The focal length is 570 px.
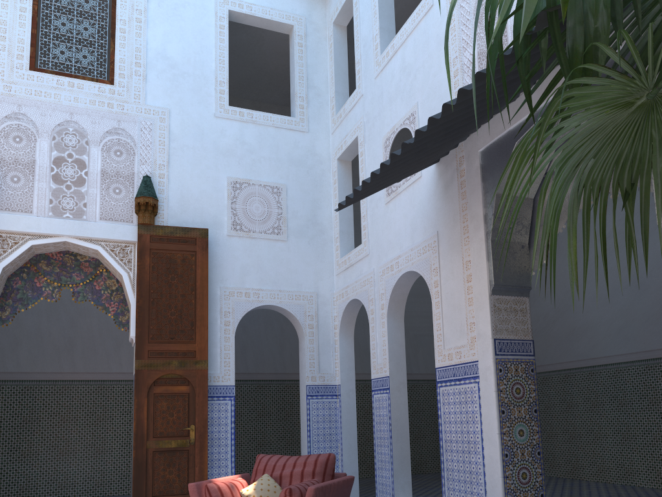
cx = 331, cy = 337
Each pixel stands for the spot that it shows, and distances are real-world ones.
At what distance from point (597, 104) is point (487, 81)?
0.35 metres

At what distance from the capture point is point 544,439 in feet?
23.9

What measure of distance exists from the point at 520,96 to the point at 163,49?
3518 mm

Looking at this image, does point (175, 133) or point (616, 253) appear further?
point (175, 133)

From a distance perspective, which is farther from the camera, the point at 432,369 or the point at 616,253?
the point at 432,369

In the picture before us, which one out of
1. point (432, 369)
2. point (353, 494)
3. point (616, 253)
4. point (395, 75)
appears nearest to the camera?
point (616, 253)

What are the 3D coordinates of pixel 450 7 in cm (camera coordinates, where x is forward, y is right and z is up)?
(170, 36, 99)

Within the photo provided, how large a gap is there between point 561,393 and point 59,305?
6.11m

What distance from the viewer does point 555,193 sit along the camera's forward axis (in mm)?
1935

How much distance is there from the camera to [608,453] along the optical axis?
6353mm

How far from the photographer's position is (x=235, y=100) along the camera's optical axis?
25.4 feet

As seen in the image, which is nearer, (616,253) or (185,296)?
(616,253)

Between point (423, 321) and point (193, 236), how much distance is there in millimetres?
4396

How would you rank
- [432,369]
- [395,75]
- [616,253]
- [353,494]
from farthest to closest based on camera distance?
[432,369], [353,494], [395,75], [616,253]

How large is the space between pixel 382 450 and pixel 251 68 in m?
5.26

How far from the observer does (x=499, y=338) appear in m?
3.15

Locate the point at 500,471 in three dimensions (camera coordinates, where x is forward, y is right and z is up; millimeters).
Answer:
(3024, 906, -712)

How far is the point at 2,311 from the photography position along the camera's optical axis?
4.55 m

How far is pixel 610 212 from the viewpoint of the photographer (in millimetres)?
6407

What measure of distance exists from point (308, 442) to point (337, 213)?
214 centimetres

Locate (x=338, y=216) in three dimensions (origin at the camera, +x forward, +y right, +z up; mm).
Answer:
(5309, 70, 1139)

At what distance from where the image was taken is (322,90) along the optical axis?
5614 mm

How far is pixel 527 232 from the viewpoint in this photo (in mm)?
3265
